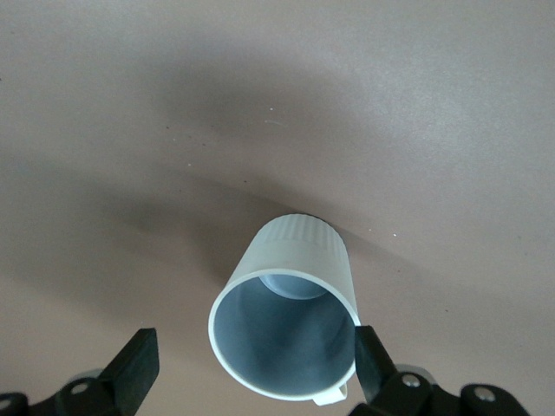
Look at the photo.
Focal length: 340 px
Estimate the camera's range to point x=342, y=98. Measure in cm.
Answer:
21.5 centimeters
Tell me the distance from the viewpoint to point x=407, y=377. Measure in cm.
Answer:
10.5 centimeters
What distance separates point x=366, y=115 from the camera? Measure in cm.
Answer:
21.6 centimeters
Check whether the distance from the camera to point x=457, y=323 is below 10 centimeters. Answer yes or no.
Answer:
No
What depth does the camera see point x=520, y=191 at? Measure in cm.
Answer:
21.6 centimeters
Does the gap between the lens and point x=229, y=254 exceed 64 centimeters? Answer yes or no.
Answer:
No
